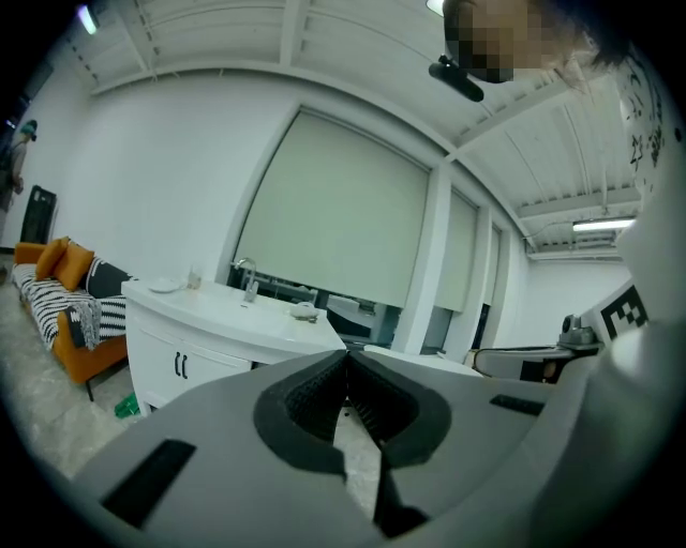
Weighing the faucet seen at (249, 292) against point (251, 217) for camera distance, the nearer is the faucet seen at (249, 292).
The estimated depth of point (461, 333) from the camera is 177 cm.
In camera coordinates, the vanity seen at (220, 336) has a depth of 50 cm.
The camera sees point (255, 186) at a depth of 105 cm.
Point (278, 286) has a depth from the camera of 167 cm.
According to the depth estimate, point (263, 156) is 96 cm from the camera.
